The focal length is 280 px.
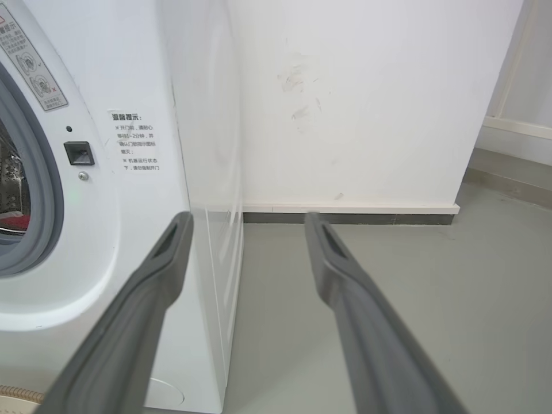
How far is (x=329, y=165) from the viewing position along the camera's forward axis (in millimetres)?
890

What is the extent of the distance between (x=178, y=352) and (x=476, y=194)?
48.92 inches

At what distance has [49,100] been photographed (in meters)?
0.212

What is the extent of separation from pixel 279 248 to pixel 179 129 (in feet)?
2.297

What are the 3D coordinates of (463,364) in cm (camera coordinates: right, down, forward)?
(36.7, 30.9, 58.7)

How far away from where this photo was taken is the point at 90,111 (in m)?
0.199

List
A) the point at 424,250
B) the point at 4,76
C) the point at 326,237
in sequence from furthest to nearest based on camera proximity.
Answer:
the point at 424,250, the point at 4,76, the point at 326,237

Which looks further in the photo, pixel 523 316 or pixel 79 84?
pixel 523 316

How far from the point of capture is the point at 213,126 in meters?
0.353

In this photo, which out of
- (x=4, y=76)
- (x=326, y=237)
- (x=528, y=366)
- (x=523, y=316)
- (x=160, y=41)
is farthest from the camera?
(x=523, y=316)

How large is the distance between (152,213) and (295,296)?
1.806 ft

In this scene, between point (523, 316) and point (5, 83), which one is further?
point (523, 316)

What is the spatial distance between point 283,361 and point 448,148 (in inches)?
29.04

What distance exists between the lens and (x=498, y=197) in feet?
3.785

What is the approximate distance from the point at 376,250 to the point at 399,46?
1.820 ft

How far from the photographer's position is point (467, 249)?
0.899 meters

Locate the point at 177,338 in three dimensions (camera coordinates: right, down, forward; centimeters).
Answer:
(-12.5, 16.7, 35.0)

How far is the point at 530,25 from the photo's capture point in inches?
43.34

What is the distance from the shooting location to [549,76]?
1.123 metres

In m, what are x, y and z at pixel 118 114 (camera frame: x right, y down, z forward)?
(-0.118, -0.070, 0.201)

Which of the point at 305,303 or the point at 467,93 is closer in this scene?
the point at 305,303

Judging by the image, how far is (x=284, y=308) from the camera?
0.694 metres

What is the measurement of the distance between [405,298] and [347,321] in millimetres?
744
